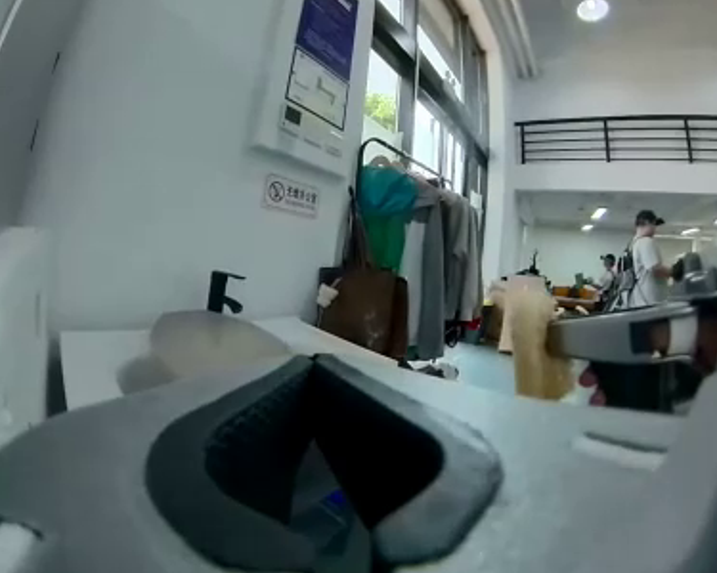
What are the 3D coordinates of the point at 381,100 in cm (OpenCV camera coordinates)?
(20.1, -131.5, 178.9)

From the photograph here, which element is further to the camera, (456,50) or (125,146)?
(456,50)

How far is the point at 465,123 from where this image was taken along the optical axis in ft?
9.705

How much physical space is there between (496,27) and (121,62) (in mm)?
5543

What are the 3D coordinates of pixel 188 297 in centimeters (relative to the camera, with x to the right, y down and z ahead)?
(-45.0, 4.4, 70.0)

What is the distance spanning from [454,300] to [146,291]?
1.357m

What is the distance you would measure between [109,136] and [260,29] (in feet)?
1.941

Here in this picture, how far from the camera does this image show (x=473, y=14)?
3.025 meters

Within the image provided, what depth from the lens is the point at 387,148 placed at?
121.9cm

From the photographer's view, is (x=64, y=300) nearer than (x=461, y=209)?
Yes

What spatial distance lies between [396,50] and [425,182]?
1.397 metres

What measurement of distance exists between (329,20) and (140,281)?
3.732ft

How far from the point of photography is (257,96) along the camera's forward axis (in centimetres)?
71.1

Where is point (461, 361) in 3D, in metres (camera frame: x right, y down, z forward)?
(0.997, 0.748, 2.835)

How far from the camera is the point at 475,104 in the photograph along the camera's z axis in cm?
353.8

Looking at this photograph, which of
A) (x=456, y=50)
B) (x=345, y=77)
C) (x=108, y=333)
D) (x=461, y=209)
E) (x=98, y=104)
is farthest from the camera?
(x=456, y=50)

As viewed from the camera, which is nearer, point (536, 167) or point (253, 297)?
point (253, 297)

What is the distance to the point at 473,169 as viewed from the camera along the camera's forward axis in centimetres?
358.8

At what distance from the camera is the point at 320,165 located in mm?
935

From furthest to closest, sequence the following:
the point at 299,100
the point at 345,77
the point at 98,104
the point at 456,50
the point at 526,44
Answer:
the point at 526,44 > the point at 456,50 > the point at 345,77 > the point at 299,100 > the point at 98,104

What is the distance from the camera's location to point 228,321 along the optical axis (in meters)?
0.679

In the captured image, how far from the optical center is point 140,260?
575mm

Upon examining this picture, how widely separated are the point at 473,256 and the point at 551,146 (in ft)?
16.526
